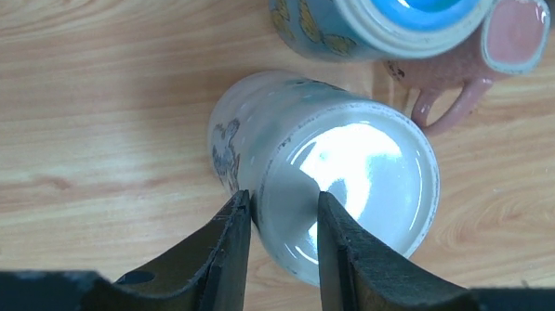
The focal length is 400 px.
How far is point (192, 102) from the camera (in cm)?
26.3
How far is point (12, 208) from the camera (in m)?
0.248
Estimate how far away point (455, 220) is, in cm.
33.4
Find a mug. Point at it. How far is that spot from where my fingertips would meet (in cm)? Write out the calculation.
Where the fingertips would meet: at (283, 200), depth ≈ 14.9 cm
Mug: at (500, 54), depth ≈ 21.3 cm
Ahead = object depth - fingertip depth = 21.3 - 14.9 = 6.4 cm
Right of the fingertips ≈ 11.5 cm
Down from the fingertips ≈ -7.0 cm
Total distance = sqrt(ahead^2 + right^2 + down^2) = sqrt(6.4^2 + 11.5^2 + (-7.0)^2) = 14.9 cm
